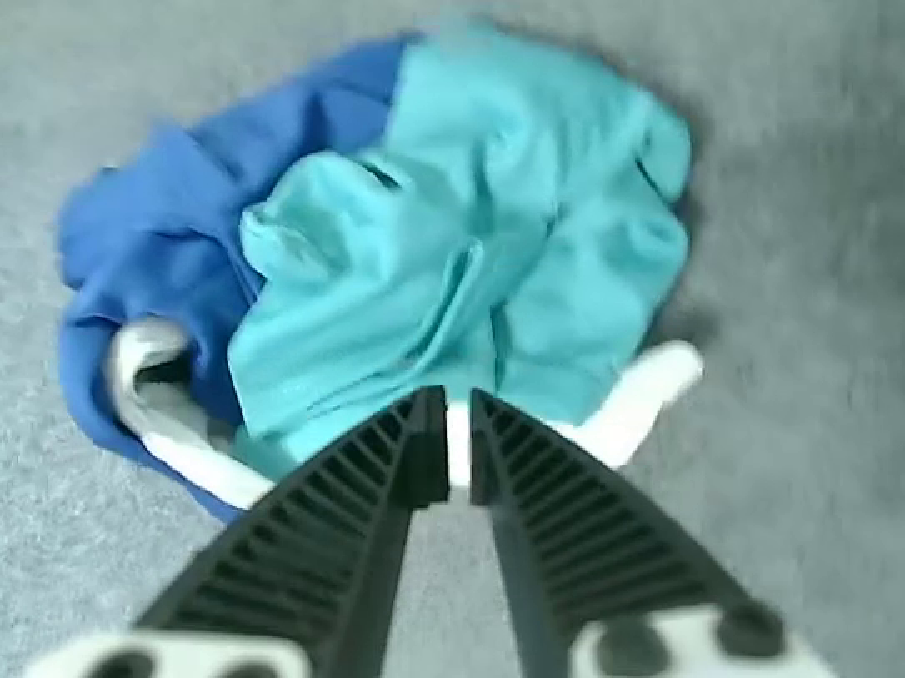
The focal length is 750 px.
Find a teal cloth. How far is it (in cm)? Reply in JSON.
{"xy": [495, 252], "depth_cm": 26.1}
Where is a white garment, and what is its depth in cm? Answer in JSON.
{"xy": [172, 427], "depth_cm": 25.2}
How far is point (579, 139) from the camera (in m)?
0.275
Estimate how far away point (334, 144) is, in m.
0.317
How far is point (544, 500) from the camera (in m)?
0.102
